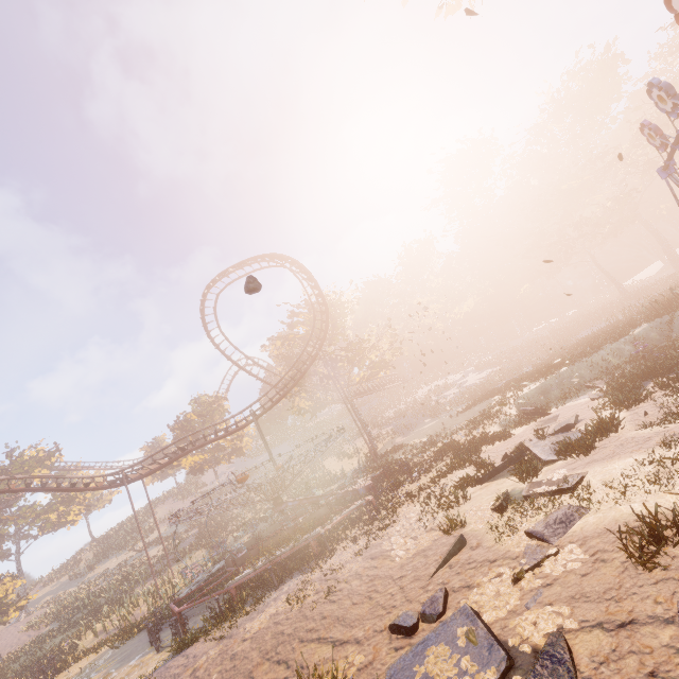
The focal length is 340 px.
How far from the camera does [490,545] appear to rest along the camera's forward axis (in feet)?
23.6

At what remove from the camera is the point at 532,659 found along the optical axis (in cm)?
407

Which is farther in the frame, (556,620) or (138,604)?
(138,604)

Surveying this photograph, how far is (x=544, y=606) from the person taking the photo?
4.77 m

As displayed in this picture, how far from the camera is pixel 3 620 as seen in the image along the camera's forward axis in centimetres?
2830

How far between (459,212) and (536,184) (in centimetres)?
1394

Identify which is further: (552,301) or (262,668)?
(552,301)

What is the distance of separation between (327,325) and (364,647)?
25.8m

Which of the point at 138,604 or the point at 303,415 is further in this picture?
the point at 303,415

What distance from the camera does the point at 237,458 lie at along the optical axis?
79.2m

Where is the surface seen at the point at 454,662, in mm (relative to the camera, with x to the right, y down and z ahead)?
(1514, 4249, 4465)

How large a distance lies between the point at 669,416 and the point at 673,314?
13789mm

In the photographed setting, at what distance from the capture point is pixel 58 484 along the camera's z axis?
2561 centimetres

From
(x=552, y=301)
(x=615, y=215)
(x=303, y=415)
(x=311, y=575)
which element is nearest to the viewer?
(x=311, y=575)

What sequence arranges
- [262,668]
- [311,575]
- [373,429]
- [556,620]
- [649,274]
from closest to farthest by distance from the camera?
1. [556,620]
2. [262,668]
3. [311,575]
4. [373,429]
5. [649,274]

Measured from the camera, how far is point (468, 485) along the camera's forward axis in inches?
464

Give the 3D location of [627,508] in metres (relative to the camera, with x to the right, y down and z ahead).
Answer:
(5.00, 2.94, 5.89)

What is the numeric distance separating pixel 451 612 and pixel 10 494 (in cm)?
6090

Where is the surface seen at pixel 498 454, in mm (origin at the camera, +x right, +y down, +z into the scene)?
(6493, 4712, 13898)

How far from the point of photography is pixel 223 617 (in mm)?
11102

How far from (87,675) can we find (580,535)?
20994mm

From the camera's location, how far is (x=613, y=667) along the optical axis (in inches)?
137

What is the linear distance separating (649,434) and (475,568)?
5.54m
